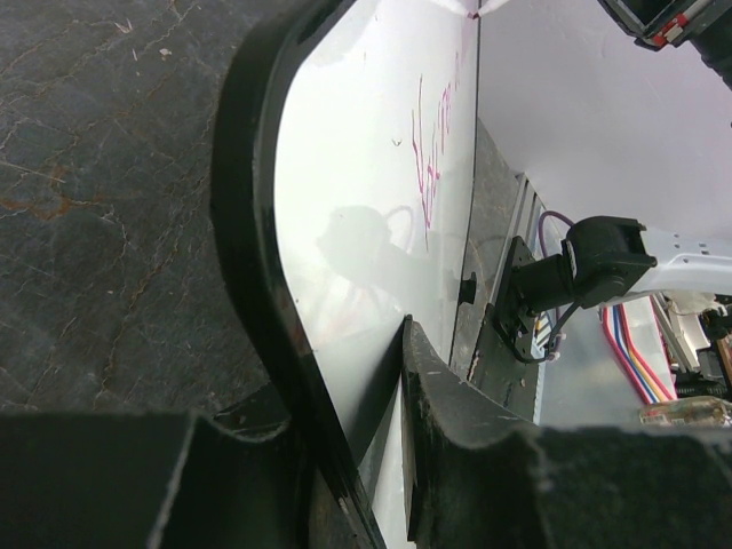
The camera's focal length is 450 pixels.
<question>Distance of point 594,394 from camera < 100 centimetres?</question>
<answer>Yes.</answer>
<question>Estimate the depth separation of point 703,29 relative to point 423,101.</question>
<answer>13.7 centimetres.</answer>
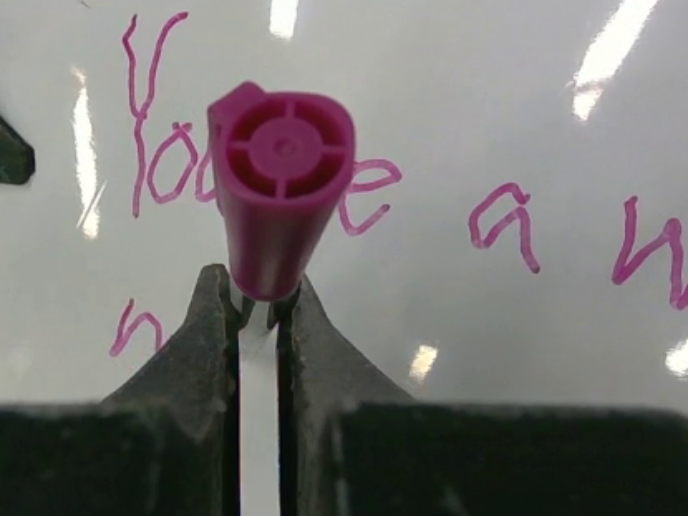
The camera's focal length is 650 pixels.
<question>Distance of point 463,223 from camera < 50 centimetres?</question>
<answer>Yes.</answer>
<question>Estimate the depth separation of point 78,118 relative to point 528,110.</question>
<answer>3.3 centimetres.</answer>
